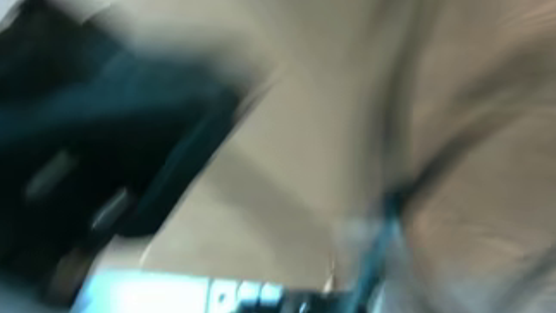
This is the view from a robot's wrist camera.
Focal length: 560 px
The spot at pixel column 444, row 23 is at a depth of 895 millimeters.
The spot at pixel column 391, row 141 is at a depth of 1038 millimeters.
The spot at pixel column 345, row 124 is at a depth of 1026 millimeters.
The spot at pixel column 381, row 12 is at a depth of 1009 millimeters.
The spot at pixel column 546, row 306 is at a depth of 532 millimeters.
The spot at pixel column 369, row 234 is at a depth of 1052 millimeters.
